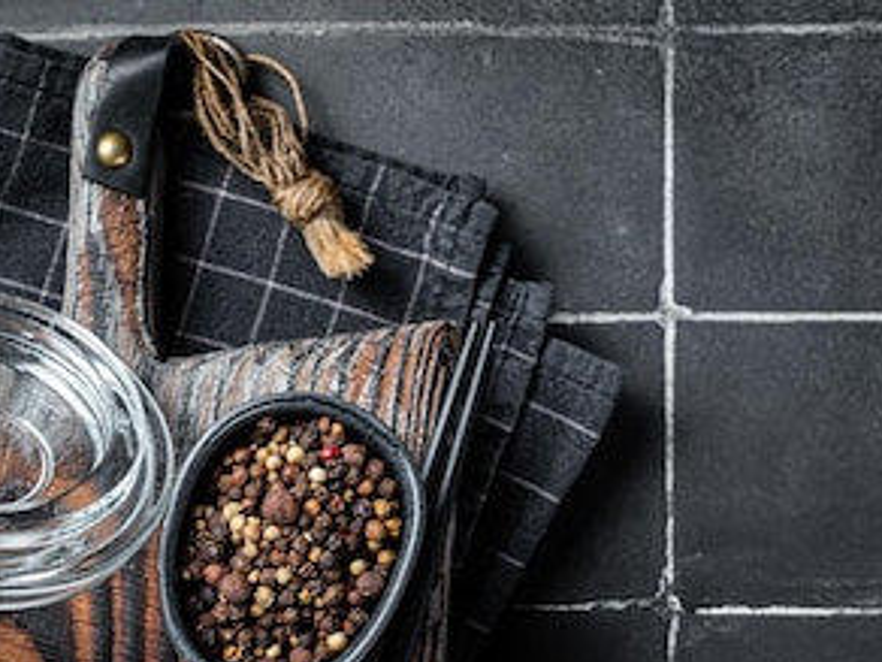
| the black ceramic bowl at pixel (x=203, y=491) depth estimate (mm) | 812 |
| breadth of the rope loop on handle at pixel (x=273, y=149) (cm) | 2.1 |
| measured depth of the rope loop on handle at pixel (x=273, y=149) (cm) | 86.0 |
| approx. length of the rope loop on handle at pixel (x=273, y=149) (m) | 0.077 |
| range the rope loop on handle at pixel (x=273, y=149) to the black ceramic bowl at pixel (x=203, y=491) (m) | 0.105 |
